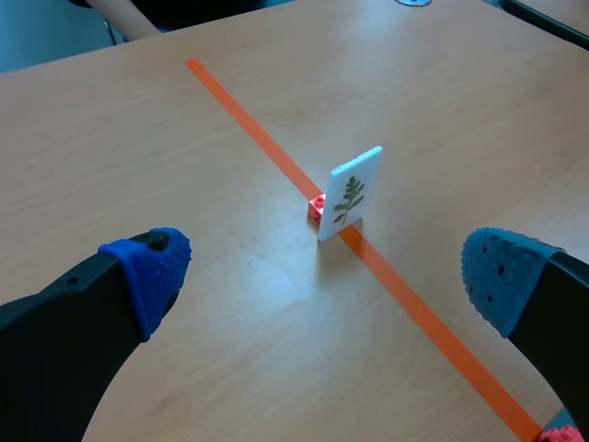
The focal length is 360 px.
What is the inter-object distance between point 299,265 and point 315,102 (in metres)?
0.249

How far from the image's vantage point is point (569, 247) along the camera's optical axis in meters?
0.365

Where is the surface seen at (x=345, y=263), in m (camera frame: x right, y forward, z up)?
(0.045, 0.341, -0.033)

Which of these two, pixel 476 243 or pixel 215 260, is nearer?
pixel 476 243

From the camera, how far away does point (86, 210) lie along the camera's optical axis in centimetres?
36.5

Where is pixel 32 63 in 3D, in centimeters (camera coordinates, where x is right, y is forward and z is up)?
(-66.7, 90.1, 41.4)

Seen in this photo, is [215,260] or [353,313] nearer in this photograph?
[353,313]

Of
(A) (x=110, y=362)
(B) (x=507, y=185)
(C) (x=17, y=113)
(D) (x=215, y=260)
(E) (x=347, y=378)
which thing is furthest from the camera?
(C) (x=17, y=113)

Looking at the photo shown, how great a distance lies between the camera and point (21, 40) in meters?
0.857

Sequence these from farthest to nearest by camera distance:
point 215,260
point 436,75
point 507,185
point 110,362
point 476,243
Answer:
point 436,75
point 507,185
point 215,260
point 476,243
point 110,362

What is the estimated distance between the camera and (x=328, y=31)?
594 millimetres

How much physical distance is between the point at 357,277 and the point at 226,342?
0.128 m

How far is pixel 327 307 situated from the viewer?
0.315 meters

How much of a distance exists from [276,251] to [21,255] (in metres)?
0.237

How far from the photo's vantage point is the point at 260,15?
616 mm

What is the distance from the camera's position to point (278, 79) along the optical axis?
0.509 meters

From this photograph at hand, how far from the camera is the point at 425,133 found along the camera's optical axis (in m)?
0.456

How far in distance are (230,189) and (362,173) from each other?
0.484 ft

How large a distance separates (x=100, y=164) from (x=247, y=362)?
279mm

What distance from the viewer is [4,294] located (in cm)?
31.0

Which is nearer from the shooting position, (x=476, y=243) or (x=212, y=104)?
(x=476, y=243)

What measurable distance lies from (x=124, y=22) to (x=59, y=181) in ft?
2.079

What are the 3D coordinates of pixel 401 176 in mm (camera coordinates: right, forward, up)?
(118, 410, 59)
